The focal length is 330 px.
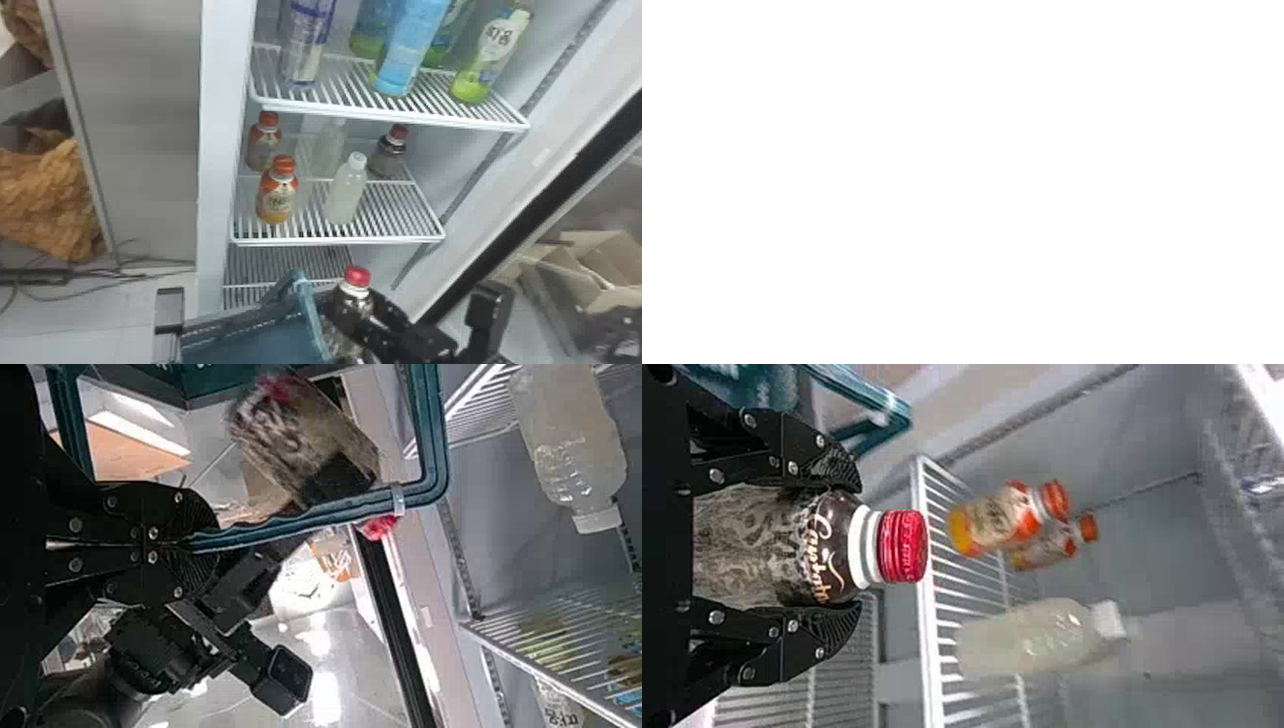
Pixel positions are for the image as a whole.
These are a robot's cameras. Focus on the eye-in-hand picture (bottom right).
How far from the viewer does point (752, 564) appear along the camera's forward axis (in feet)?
0.496

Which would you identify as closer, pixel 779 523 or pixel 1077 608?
pixel 779 523

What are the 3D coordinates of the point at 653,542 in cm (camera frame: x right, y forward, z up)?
(-7.2, 7.5, 0.1)

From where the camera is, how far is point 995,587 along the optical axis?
46.1cm

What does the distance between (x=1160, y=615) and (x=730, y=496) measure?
53.9 centimetres

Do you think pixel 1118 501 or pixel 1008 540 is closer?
pixel 1008 540

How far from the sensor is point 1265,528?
298mm

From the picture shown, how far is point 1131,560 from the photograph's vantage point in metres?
0.536

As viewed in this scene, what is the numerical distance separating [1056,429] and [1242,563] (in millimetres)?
295

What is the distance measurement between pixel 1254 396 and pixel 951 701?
0.319m

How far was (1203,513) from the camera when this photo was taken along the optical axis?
1.618ft

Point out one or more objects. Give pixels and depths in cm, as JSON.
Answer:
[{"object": "bottle", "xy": [824, 546], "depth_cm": 15.1}]

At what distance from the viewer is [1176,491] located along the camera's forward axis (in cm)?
52.2

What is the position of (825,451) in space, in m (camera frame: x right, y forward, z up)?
(-0.068, 0.157, 0.045)

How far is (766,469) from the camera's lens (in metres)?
0.121

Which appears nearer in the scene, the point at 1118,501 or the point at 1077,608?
the point at 1077,608

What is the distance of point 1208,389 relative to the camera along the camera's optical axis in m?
0.316

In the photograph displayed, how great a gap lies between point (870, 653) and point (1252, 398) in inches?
32.15
